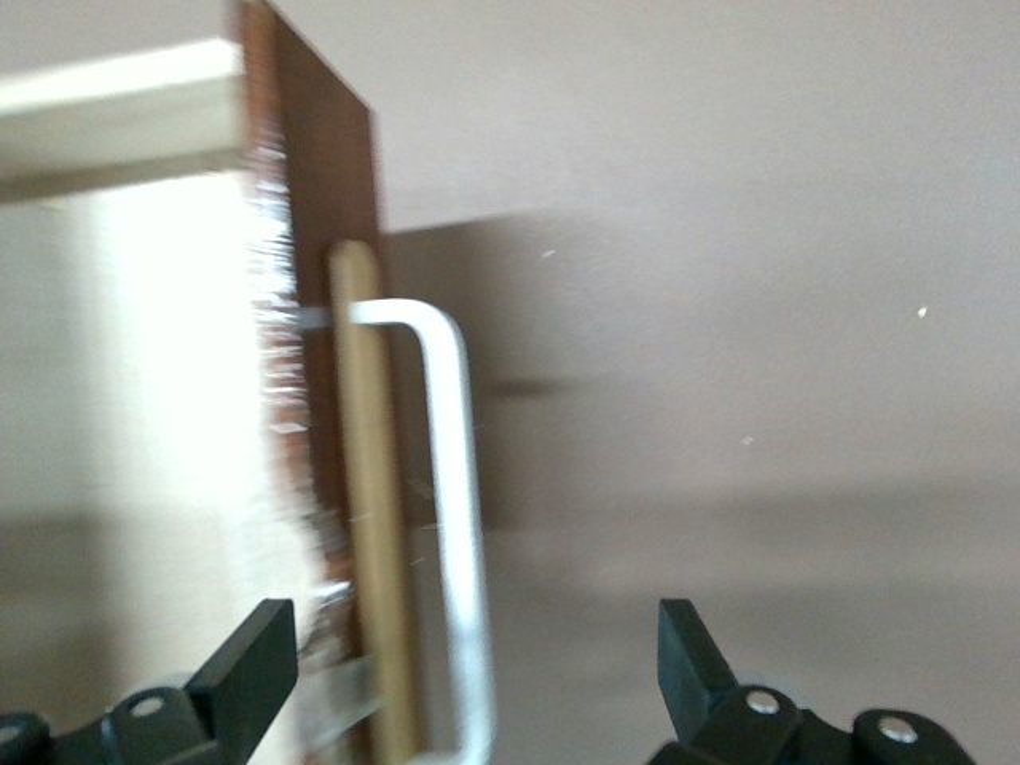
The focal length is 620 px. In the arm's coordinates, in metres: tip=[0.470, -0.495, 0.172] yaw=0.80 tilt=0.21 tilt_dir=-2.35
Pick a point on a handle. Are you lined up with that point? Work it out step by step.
Handle: at (472, 638)
Going straight down, the gripper lands at: (566, 475)
Error right in the image ≈ -0.012 m
Error up in the image ≈ -0.025 m
Image right, in the arm's axes = (cos(yaw), sin(yaw)) = (cos(0.80), sin(0.80)) = (0.697, 0.717)
Image up, in the arm's axes = (-sin(yaw), cos(yaw)) = (-0.717, 0.697)
Move = error right * image right + error up * image up = -0.012 * (0.697, 0.717) + (-0.025) * (-0.717, 0.697) = (0.010, -0.026) m
Target = tip + move = (0.470, -0.495) + (0.010, -0.026) = (0.480, -0.521) m
Length of the move = sqrt(0.010^2 + (-0.026)^2) = 0.028 m
Lined up (within 0.02 m)? 0.028 >= 0.02, so no
